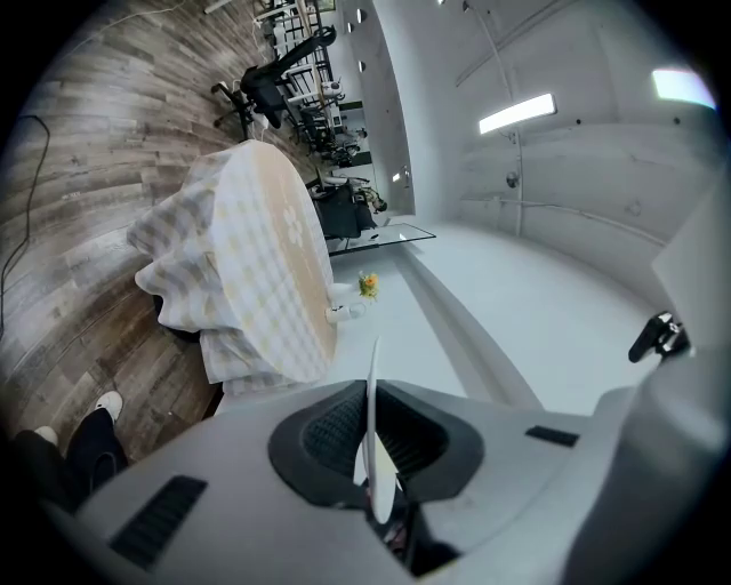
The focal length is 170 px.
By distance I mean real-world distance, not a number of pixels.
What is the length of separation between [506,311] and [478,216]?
2560mm

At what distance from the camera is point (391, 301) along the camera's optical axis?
1.28 meters

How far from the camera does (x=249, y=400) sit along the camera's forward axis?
0.67 meters

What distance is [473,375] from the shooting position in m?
0.64

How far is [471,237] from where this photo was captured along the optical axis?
1956mm

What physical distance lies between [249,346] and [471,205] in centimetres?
356.2

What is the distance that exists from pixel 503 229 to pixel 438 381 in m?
2.48

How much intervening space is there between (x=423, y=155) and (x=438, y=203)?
3.081 feet

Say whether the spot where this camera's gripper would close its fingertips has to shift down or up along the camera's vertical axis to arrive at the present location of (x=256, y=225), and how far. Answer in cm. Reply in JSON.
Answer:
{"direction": "up", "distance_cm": 22.8}

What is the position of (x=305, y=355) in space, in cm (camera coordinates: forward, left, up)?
(54.9, 20.9, -22.2)

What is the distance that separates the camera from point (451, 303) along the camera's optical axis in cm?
97.0

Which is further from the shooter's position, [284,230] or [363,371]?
[363,371]

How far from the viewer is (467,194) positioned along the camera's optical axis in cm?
277.2

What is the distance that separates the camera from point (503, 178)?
1808 mm

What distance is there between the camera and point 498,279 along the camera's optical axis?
1.00m

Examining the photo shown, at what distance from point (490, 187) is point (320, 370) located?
3261 millimetres

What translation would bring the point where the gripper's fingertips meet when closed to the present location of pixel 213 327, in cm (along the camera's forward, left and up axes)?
(16.8, 32.1, -2.1)

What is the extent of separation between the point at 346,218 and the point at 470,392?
65.76 inches

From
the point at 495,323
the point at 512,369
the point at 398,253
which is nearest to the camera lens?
the point at 512,369

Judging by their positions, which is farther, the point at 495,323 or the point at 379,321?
the point at 379,321

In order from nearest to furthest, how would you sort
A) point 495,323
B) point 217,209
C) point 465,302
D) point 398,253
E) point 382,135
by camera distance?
point 217,209 < point 495,323 < point 465,302 < point 398,253 < point 382,135

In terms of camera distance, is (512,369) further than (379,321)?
No

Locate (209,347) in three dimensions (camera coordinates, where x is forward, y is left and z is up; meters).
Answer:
(0.330, 0.392, -0.142)

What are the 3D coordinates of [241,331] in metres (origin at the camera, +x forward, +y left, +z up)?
(0.297, 0.252, -0.082)

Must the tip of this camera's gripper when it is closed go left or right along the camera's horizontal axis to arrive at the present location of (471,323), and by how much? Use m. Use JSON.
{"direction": "right", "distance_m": 0.512}

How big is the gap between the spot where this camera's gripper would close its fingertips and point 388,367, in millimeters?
747

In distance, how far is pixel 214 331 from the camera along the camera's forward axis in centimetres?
31.4
